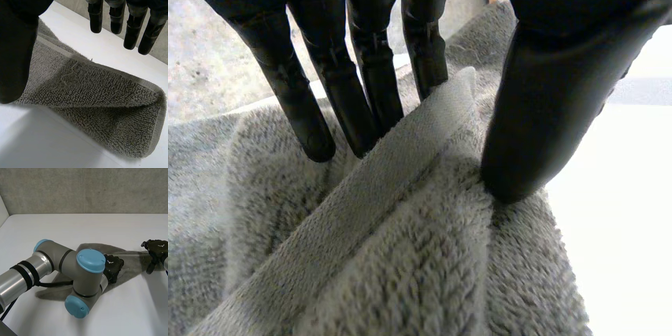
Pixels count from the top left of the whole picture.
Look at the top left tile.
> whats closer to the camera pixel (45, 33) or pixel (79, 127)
pixel (79, 127)
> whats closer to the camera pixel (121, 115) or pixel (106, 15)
pixel (121, 115)
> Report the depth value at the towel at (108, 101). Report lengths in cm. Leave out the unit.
14.8
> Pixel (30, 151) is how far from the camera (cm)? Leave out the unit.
13.3
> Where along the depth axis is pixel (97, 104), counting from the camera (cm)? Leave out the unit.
15.0
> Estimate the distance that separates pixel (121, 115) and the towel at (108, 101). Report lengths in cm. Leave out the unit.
3.3
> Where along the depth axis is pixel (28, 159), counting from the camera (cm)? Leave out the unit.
12.8
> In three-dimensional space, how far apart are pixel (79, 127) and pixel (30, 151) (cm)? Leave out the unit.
5.7
